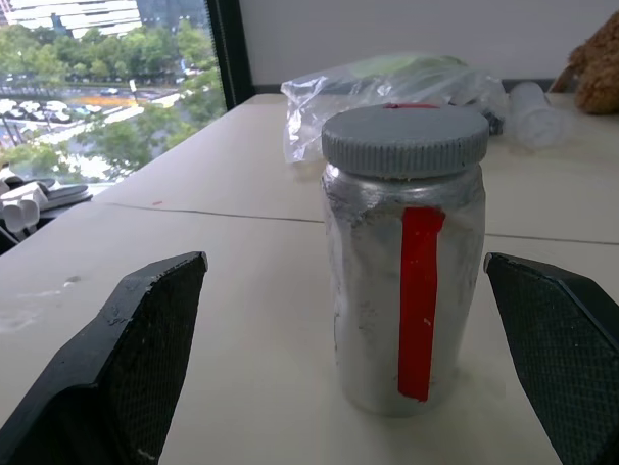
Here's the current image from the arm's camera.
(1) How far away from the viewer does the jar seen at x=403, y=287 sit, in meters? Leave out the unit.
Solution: 0.114
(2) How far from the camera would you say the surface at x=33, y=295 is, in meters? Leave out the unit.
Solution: 0.242
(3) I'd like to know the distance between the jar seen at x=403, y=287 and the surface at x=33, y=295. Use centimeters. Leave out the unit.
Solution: 23.3
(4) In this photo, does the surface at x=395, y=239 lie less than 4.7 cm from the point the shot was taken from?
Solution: No
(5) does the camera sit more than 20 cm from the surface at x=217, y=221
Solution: Yes
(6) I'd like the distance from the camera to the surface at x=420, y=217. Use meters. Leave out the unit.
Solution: 0.102
